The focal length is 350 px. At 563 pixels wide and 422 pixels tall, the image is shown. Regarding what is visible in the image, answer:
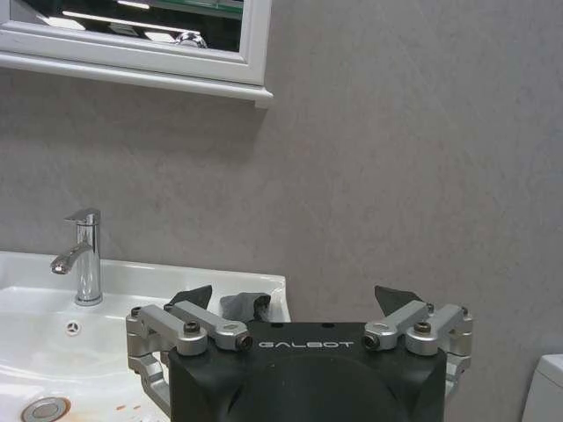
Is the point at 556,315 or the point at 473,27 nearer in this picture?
the point at 473,27

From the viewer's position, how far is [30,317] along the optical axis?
2.059 feet

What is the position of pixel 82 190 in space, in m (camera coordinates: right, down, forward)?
(-0.410, -0.049, 0.719)

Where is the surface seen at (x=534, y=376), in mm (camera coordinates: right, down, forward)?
(650, 411, 849)

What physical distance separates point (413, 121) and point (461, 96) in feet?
0.40

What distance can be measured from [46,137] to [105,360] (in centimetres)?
46.0

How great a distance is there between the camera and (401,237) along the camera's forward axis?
0.79 m

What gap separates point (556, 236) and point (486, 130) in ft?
1.04

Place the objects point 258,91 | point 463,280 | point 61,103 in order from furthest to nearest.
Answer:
point 463,280
point 61,103
point 258,91

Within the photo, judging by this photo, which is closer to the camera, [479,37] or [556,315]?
[479,37]

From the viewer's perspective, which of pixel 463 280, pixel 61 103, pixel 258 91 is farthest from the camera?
pixel 463 280

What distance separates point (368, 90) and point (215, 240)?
46.4 centimetres

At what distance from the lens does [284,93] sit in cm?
71.7

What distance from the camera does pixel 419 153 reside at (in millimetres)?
757

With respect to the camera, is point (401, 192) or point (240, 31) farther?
point (401, 192)

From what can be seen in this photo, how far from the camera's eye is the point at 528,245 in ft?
2.65

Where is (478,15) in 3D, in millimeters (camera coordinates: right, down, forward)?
(431, -421, 716)

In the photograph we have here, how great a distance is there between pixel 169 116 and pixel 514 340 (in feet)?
3.22

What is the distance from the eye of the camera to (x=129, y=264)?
28.99 inches

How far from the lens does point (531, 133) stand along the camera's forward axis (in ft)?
2.51

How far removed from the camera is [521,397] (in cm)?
87.4

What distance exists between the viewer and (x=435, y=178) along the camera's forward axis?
76.9 centimetres

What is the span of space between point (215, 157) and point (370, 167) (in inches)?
13.37
